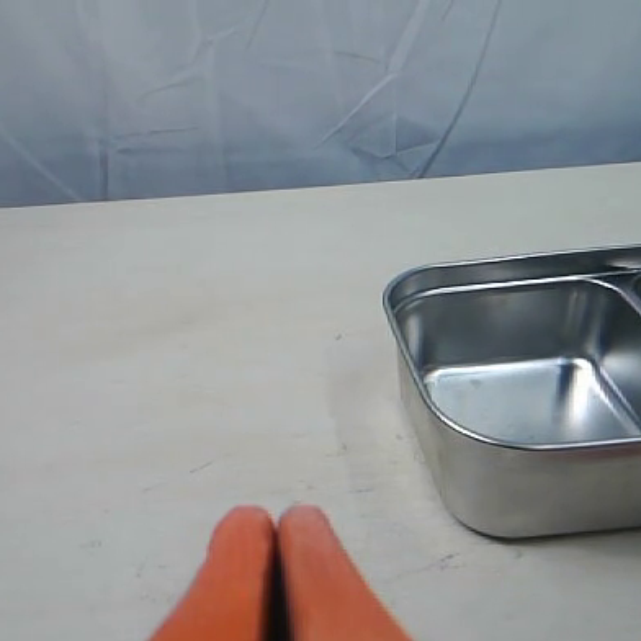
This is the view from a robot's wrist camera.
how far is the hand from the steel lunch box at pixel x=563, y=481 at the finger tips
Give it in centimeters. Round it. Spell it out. Twenty-two centimetres
